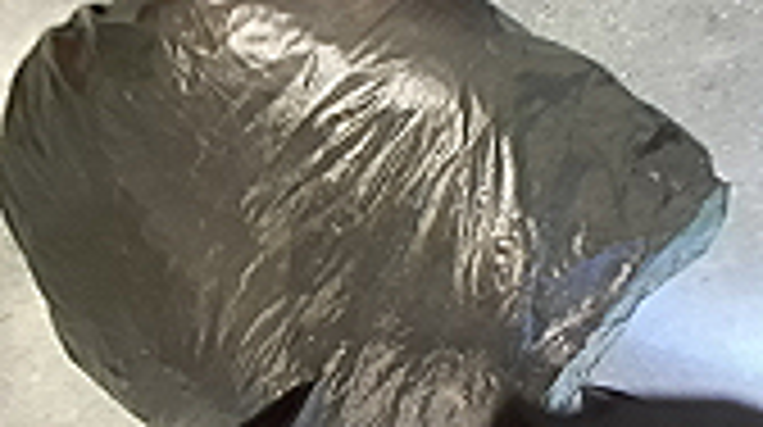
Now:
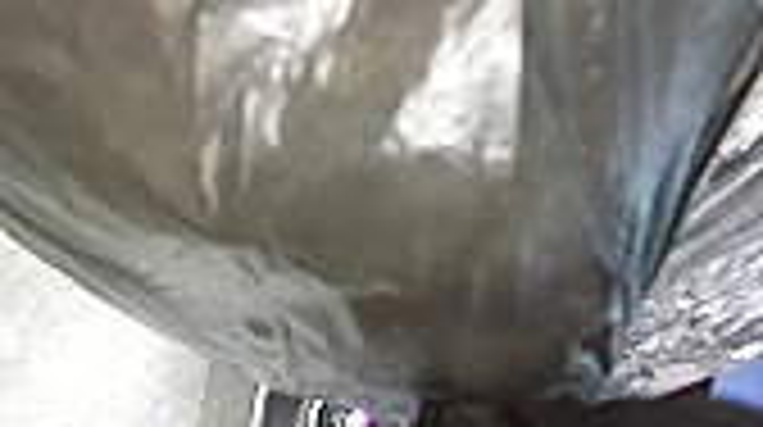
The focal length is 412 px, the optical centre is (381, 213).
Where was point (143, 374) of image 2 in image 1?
out of view
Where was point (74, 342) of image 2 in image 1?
out of view
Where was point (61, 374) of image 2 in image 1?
out of view
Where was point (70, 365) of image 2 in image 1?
out of view
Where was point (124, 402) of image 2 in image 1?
out of view
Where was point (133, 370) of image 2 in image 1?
out of view
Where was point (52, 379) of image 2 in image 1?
out of view
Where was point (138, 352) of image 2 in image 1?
out of view
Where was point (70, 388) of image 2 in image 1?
out of view
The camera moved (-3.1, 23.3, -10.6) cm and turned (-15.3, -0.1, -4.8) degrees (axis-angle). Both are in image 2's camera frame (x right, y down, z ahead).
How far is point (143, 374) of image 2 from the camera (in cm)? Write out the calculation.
In image 1: out of view, so can't triangulate
Depth ~ 52.0 cm
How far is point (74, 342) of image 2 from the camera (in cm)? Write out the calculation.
In image 1: out of view, so can't triangulate
Depth ~ 48.0 cm
